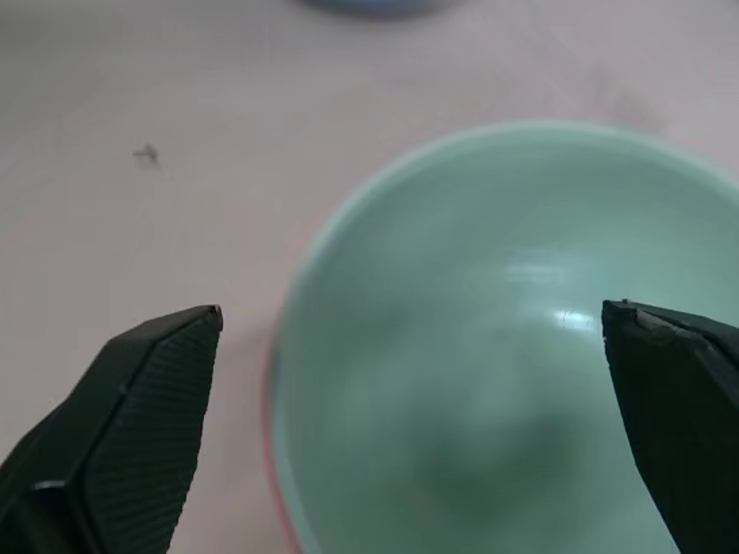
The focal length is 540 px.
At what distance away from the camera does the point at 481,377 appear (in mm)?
162

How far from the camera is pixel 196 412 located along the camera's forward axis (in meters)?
0.088

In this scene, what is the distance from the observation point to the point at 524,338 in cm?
16.6

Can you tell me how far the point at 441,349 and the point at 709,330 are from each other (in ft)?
0.298

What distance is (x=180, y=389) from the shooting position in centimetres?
8.2

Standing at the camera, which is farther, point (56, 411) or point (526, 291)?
point (526, 291)

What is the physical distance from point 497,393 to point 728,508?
0.311ft

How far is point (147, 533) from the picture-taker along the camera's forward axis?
2.72 inches

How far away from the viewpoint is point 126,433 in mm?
65

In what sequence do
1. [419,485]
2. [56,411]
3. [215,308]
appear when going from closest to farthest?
[56,411], [215,308], [419,485]

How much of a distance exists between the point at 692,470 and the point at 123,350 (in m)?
0.081

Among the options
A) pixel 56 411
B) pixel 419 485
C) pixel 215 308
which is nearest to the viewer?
pixel 56 411

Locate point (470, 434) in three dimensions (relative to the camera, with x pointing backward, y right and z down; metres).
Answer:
(-0.156, 0.029, 0.045)

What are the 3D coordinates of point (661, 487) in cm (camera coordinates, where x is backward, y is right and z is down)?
(-8.0, 4.4, 3.1)

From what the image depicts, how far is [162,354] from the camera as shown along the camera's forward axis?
0.076m

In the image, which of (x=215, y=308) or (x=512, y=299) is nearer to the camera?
(x=215, y=308)

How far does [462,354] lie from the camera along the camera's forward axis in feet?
0.535

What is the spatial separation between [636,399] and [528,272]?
0.079 metres

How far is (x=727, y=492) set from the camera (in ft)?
0.220

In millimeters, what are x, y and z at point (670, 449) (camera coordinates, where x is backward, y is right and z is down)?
(-79, 44, 25)

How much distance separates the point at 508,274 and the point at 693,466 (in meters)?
0.095

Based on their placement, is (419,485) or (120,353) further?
(419,485)
